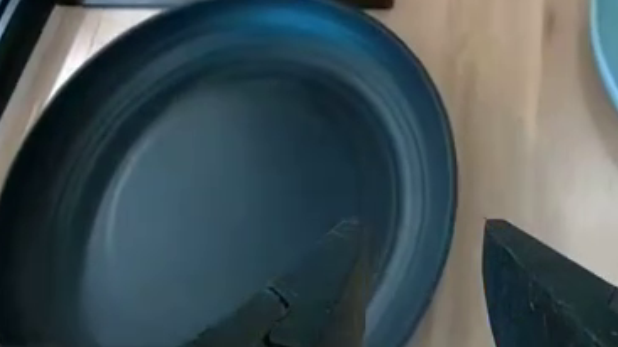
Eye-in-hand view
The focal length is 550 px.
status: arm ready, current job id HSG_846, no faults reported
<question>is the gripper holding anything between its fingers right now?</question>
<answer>no, there's nothing gripped between its fingers.</answer>
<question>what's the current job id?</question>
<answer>it's HSG_846</answer>
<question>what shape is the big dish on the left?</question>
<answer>it's round with a raised rim.</answer>
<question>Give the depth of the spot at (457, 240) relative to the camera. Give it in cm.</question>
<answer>about 21 centimetres</answer>
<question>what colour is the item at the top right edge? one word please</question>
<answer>turquoise</answer>
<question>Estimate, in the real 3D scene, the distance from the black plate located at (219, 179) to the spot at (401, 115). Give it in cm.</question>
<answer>about 9 centimetres</answer>
